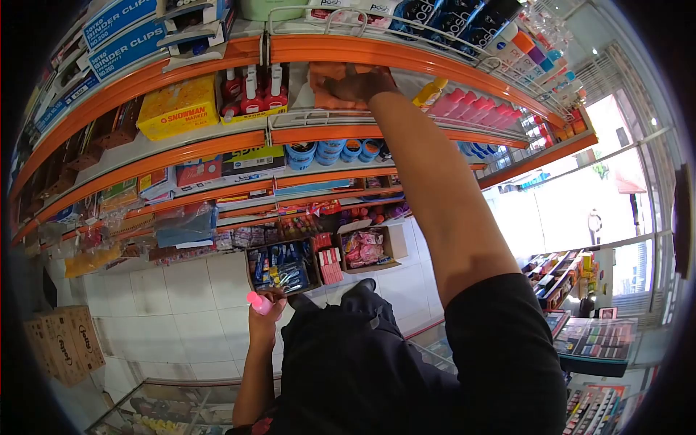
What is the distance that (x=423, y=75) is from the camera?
1.574 ft

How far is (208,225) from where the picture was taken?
0.670m

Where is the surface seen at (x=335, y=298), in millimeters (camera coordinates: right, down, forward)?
(-89, 547, 1515)

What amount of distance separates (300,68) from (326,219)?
1075 millimetres

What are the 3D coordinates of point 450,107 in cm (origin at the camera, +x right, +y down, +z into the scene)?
(21.5, -23.9, 38.9)

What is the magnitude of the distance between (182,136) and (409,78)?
53.1 cm

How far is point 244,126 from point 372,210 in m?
1.155

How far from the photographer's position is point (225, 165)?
49.5cm

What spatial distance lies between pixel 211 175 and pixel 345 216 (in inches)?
37.02

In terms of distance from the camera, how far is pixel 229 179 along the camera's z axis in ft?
1.706

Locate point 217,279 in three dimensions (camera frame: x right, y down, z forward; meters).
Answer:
(-1.022, 0.458, 1.497)

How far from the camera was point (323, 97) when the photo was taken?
0.362 metres

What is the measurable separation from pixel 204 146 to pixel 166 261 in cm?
126.6

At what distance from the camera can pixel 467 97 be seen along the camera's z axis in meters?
0.369

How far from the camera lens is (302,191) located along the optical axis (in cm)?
81.6

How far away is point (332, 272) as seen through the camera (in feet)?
4.063

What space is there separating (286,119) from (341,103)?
0.350ft

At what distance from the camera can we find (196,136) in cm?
32.4
